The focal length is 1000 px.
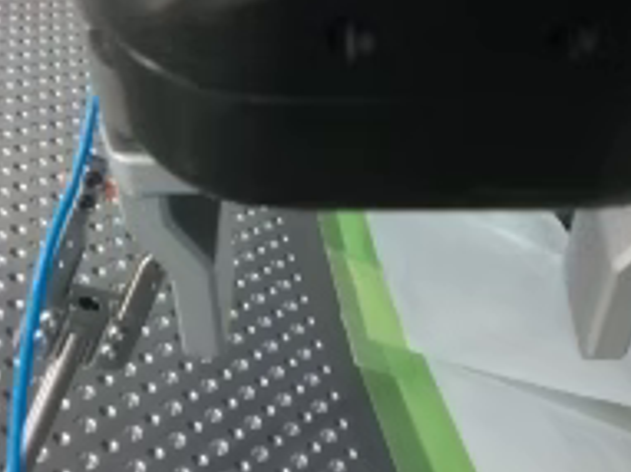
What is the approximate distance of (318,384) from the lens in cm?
51.1

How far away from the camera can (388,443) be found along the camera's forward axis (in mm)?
496

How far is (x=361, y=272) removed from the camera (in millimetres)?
629

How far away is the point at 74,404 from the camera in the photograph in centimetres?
42.4

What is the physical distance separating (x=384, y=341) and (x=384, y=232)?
5.37 inches

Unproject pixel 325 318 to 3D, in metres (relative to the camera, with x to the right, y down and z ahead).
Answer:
(0.006, 0.047, 0.564)

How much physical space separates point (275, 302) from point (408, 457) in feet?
0.388

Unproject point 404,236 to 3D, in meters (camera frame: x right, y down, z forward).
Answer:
(0.063, 0.000, 0.708)

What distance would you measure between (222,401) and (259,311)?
0.083 metres

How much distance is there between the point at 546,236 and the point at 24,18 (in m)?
0.459

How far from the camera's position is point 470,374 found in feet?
1.925

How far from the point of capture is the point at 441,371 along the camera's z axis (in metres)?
0.575

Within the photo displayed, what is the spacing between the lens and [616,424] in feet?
2.058

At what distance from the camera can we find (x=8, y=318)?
1.477 ft

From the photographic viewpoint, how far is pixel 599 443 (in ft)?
1.945

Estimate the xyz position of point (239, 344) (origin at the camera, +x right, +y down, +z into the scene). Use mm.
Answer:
(-39, 56, 508)

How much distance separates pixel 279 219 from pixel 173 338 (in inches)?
6.51
